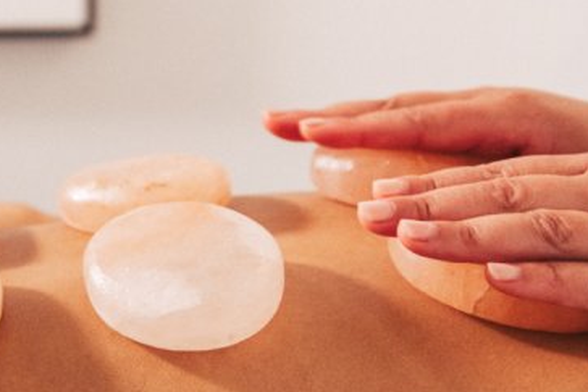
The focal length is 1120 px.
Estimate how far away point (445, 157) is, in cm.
60.8
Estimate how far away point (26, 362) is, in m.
0.451
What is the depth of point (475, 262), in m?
0.480
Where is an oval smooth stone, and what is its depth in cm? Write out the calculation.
Location: (184, 276)
Edge pixels: (84, 270), (283, 281)
Apparent span = sqrt((283 - 84)^2 + (281 - 270)^2) = 199 px
True span ≈ 8.2 cm
Depth = focal length * true span / apparent span = 1120 * 8.2 / 199 = 46.2 cm
